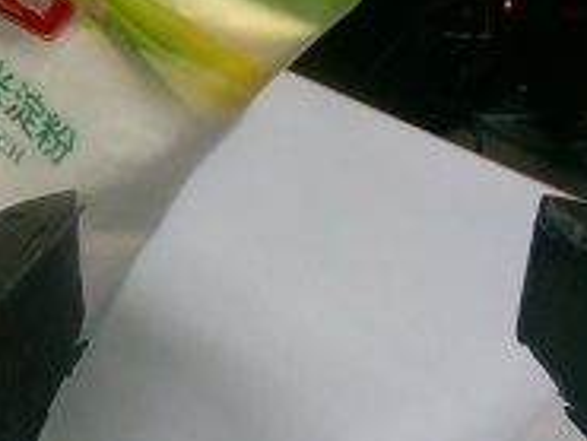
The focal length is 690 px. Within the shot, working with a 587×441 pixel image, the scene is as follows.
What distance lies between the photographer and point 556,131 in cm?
218.2

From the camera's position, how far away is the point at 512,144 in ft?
6.887

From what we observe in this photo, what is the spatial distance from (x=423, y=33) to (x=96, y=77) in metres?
1.775

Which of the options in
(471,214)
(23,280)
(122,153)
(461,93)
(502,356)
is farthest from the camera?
(461,93)

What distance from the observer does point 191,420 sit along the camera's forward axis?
0.316m

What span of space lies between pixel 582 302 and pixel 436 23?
1.869m

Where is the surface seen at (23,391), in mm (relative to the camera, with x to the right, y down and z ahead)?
(-29, 19, 73)

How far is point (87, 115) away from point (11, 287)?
0.104 metres

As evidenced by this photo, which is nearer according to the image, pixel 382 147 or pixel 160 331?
pixel 160 331

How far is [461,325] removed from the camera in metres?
0.395

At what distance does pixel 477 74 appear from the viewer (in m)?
2.105

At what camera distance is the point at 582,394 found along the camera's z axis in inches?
3.52

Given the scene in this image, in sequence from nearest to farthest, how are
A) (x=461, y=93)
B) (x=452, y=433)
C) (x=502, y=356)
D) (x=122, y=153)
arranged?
(x=122, y=153)
(x=452, y=433)
(x=502, y=356)
(x=461, y=93)

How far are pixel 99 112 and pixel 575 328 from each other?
118 millimetres

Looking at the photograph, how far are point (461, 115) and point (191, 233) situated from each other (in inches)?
70.69

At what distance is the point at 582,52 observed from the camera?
205.5 centimetres

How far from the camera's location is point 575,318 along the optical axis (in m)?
0.089

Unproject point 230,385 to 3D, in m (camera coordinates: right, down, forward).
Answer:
(-0.031, 0.080, 0.336)

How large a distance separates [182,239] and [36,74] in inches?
10.54

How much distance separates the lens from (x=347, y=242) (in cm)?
44.6

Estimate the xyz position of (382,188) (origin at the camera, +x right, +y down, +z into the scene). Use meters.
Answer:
(0.063, -0.023, 0.508)

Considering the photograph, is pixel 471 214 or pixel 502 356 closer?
pixel 502 356
